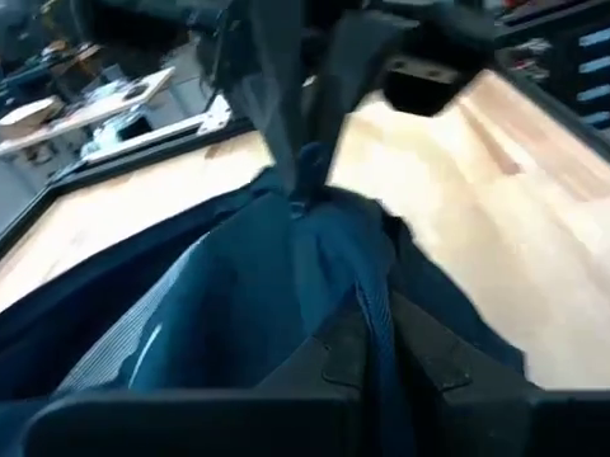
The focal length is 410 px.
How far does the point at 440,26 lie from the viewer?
0.190 meters

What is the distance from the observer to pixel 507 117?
1.435 ft

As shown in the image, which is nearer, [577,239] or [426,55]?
[426,55]

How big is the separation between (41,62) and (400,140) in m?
4.161

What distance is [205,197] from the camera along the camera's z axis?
0.543 metres

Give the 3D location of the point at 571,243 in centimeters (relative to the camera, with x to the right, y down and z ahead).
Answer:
(18.9, 1.0, 27.6)

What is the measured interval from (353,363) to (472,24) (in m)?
0.194

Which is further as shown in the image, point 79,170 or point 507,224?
point 79,170

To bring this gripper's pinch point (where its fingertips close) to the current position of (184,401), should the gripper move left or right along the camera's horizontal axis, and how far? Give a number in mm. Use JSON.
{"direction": "left", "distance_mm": 28}

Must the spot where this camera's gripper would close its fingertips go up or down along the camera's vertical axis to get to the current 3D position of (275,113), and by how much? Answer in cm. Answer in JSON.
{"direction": "up", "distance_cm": 6.6}

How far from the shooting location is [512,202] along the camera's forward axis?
330 millimetres

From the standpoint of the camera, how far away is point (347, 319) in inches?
3.24

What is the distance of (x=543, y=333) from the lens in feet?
0.766

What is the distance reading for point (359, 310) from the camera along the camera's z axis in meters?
0.086

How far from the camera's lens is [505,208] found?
0.328 meters

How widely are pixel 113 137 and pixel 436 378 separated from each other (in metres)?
1.352

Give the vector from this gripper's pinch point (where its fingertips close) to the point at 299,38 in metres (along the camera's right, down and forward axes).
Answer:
(-0.020, -0.097, 0.060)

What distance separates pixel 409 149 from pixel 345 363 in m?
0.424

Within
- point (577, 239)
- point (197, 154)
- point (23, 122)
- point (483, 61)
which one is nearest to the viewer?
point (483, 61)

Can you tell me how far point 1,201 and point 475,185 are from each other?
505.2 centimetres

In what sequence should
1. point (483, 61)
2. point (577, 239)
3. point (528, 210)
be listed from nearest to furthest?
point (483, 61) → point (577, 239) → point (528, 210)

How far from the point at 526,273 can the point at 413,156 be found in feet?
0.674

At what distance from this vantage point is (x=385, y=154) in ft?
1.536

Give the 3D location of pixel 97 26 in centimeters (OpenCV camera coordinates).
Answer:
(-9.1, -8.9, 18.8)

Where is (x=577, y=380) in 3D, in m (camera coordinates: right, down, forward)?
(0.145, 0.081, 0.206)

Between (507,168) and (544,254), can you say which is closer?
(544,254)

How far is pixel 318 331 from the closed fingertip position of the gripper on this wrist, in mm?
36
